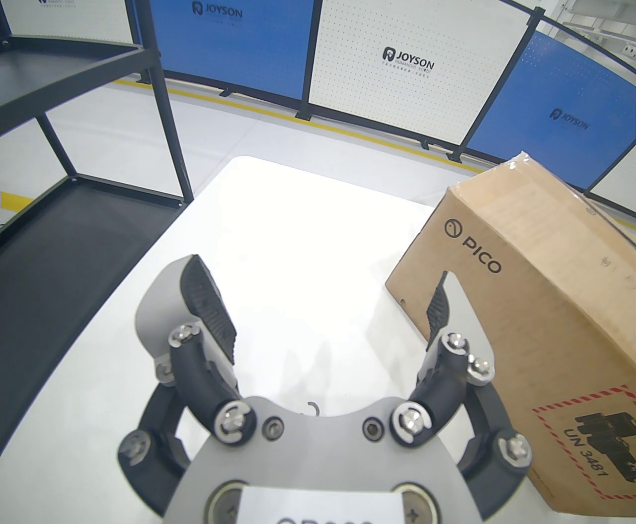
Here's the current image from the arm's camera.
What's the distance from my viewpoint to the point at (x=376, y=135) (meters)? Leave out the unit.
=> 2.220
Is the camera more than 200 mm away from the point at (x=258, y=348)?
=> Yes
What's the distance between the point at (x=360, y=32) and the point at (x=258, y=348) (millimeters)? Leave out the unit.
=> 2292
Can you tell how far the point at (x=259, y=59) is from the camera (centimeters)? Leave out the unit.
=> 183.6
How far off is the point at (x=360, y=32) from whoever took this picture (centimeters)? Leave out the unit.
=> 164.7
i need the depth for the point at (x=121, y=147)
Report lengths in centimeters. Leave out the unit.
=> 140.3
